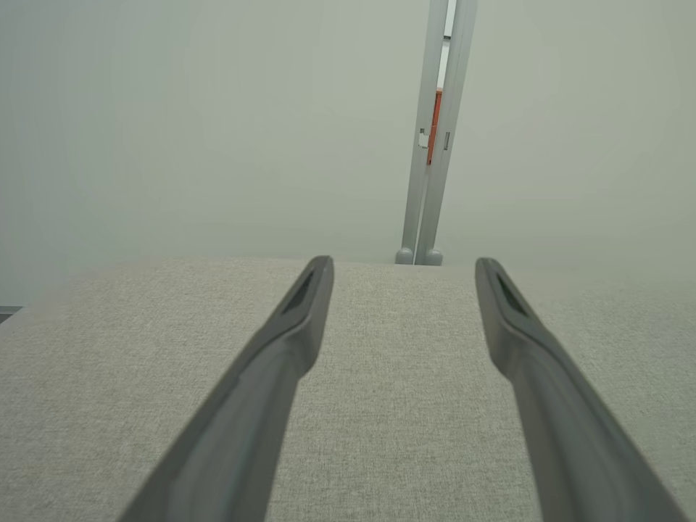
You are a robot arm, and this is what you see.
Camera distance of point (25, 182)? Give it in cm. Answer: Measured from the camera, point (25, 182) is 72.8 centimetres away.
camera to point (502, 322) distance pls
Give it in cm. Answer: From the viewpoint of this photo, point (502, 322) is 7.9 centimetres away.
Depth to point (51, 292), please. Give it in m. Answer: Measured from the camera, point (51, 292) is 0.418 metres away.
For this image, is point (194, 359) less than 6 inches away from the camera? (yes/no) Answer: No.
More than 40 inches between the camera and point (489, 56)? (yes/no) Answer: No.
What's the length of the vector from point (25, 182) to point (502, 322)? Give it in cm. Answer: The distance separating point (25, 182) and point (502, 322) is roughly 93.7 centimetres.
